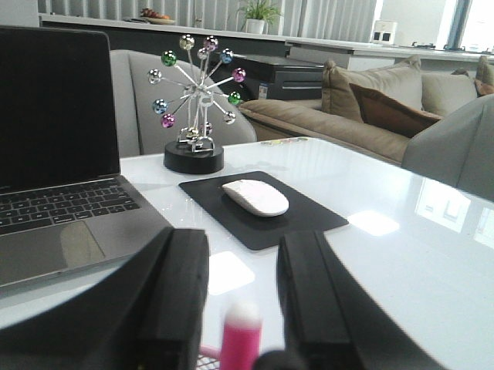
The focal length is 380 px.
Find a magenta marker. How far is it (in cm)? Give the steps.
Pixel: (239, 354)
Edge pixels: (223, 335), (259, 338)
Apparent size = sqrt((259 - 223)**2 + (338 - 335)**2) = 36 px
True size ~ 1.6 cm
Distance from the camera = focal length * true size / apparent size = 380 * 1.6 / 36 = 16.9 cm
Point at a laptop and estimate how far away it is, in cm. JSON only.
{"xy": [72, 216], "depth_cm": 44.7}
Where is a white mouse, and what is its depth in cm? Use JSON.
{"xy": [256, 196], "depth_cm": 51.3}
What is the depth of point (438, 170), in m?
0.93
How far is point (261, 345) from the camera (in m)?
0.30
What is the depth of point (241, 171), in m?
0.67
